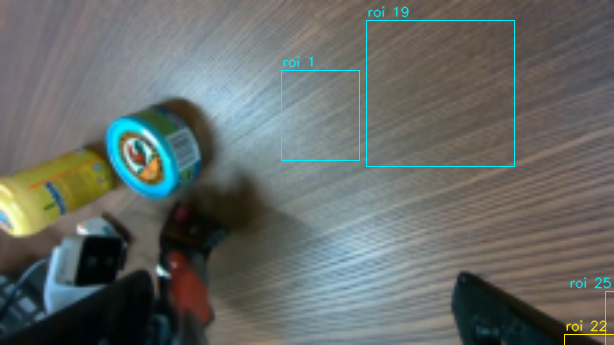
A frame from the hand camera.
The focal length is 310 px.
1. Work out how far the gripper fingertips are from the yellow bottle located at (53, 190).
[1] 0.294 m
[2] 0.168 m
1
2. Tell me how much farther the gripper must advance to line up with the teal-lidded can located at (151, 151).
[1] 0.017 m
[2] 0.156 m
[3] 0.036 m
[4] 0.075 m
2
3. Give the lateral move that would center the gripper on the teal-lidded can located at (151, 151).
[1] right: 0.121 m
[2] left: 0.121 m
2
